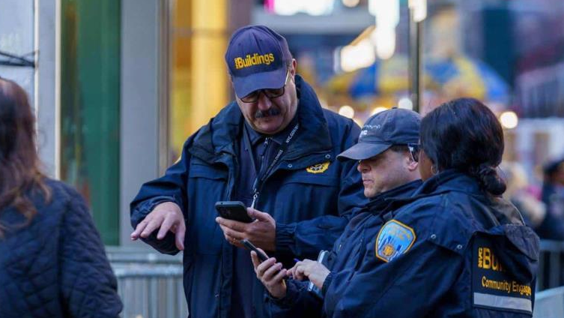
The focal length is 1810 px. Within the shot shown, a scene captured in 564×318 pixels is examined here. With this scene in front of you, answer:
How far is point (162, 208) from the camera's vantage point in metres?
6.92

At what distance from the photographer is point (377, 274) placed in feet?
18.4

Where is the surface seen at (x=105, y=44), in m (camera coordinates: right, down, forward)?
(-1.35, -0.88, 13.91)

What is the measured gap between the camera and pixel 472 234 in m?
5.59

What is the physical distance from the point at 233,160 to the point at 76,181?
6504 mm

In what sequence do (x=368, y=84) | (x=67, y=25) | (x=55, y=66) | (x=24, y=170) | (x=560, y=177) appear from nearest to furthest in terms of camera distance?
(x=24, y=170), (x=55, y=66), (x=67, y=25), (x=560, y=177), (x=368, y=84)

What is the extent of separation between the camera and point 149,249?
46.3ft

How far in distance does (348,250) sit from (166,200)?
3.99 feet

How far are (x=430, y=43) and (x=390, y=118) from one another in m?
45.2

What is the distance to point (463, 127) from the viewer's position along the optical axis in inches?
228

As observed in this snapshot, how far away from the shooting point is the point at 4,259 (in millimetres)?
5285

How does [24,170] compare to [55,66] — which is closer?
[24,170]

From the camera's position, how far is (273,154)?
7107 mm

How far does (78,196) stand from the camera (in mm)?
5568

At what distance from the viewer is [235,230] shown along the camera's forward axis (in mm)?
6650

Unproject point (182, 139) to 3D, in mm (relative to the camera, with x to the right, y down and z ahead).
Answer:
(-1020, -203, 18525)

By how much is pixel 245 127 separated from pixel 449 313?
196 centimetres

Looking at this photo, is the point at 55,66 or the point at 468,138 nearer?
the point at 468,138

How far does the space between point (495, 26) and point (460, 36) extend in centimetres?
159

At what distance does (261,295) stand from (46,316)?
1718 millimetres

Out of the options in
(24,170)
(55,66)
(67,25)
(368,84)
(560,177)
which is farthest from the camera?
(368,84)

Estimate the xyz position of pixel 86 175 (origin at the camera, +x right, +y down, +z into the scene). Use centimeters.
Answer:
(-149, 13, 1382)

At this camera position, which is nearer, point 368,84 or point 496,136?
point 496,136
